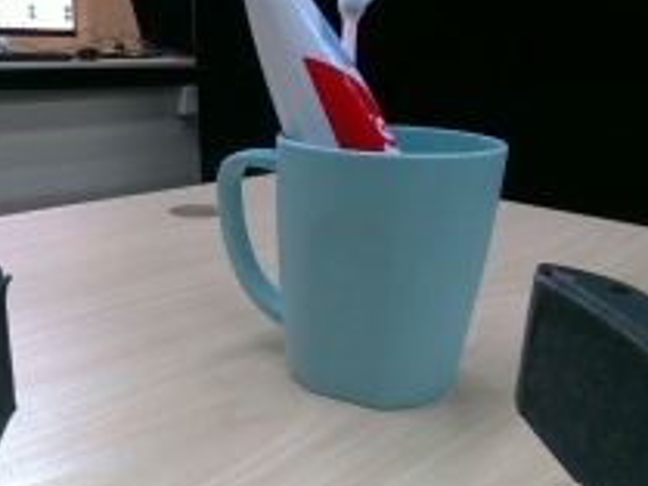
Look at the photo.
Okay, the point at [51, 150] versus the point at [457, 270]: which one's closer to the camera?
A. the point at [51, 150]
B. the point at [457, 270]

B

How far from the mug at [379, 261] is the tube at [302, 35]?
A. 55 millimeters
B. 32 millimeters
C. 93 millimeters
D. 157 millimeters

C

I want to know how far the tube at [302, 35] is from the camera.
A. 511 millimeters
B. 266 millimeters

B

Camera-to-mug at [379, 261] range?
A. 256 millimeters
B. 128 millimeters
C. 64 millimeters
D. 32 millimeters

A

